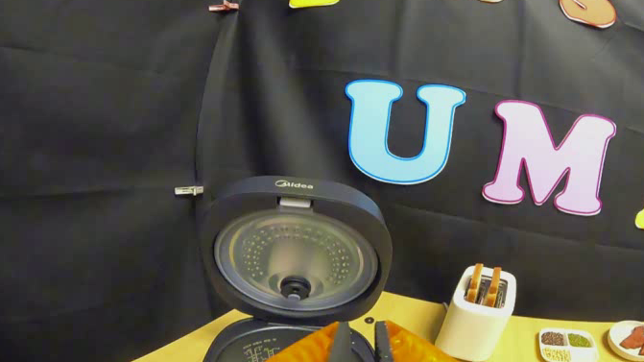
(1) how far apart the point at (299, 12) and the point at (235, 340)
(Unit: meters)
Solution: Close to 1.063 meters.
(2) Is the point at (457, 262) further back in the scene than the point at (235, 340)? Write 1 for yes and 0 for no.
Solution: 1
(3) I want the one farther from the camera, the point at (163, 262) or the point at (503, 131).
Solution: It's the point at (163, 262).
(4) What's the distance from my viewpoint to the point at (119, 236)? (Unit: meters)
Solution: About 0.782 meters.
